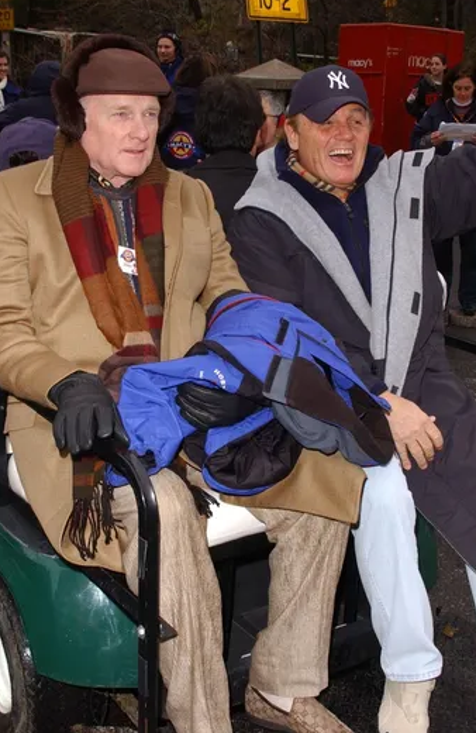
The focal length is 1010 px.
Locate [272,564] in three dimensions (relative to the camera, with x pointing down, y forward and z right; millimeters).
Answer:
(470, 2392, 82)

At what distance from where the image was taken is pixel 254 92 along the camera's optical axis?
398 centimetres

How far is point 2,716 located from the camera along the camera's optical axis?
2590 millimetres

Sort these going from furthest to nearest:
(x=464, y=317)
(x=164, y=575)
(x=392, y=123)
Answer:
1. (x=392, y=123)
2. (x=464, y=317)
3. (x=164, y=575)

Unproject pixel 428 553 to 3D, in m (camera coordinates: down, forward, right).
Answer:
(0.49, 2.65, 0.50)

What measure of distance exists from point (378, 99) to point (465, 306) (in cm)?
822

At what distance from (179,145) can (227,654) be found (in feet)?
14.0

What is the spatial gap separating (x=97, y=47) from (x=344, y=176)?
2.38 feet

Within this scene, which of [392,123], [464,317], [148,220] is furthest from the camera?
[392,123]

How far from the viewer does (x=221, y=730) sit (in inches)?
84.7

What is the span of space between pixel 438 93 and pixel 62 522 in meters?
9.78

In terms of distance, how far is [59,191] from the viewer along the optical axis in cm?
240

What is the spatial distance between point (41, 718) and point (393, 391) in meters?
1.19

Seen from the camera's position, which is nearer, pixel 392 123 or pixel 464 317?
pixel 464 317

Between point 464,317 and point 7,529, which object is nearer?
point 7,529

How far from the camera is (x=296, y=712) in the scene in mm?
2365

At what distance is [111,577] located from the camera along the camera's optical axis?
7.26ft

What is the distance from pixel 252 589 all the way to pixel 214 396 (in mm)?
919

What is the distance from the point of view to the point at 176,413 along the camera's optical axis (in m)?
2.11

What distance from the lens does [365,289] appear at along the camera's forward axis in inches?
105

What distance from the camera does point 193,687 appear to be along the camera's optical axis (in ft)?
6.93

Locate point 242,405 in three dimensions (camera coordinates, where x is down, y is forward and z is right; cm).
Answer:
(8, 218, 1)
